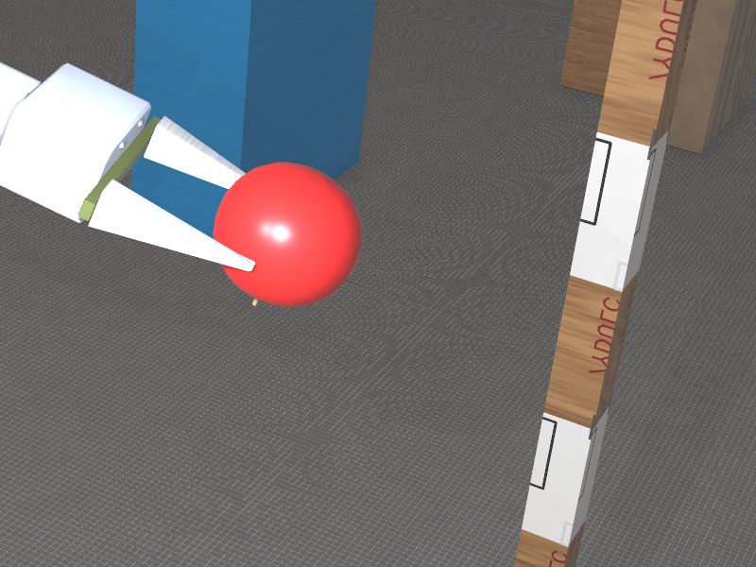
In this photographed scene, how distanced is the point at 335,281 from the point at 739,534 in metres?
1.533

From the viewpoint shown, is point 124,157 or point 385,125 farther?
point 385,125

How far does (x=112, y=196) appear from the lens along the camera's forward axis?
2.350ft

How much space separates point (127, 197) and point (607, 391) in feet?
2.348

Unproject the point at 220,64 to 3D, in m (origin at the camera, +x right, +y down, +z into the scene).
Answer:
(-0.272, -0.378, 2.576)

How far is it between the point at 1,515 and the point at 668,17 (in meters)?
1.241

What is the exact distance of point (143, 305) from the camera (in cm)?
253.2

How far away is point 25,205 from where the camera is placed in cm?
280.9

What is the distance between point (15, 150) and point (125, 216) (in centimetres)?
6.4

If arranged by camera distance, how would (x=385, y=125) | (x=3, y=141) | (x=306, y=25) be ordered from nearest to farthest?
(x=3, y=141) < (x=306, y=25) < (x=385, y=125)

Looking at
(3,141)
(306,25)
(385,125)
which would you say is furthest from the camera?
(385,125)

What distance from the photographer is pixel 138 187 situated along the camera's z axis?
2.768m

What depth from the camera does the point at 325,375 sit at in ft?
7.875

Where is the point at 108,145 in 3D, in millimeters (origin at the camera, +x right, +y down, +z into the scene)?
(-132, -68, 729)

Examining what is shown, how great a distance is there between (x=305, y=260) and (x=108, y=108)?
13.0 centimetres

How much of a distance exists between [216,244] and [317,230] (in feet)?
0.166

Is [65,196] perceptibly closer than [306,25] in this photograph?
Yes

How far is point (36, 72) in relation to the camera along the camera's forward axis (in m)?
3.386

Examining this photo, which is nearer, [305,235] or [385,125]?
[305,235]

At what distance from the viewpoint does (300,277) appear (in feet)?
2.444

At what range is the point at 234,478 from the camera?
2.137 metres

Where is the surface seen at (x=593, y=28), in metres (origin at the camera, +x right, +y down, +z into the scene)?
(0.515, -0.608, 3.559)

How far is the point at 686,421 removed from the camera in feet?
7.848
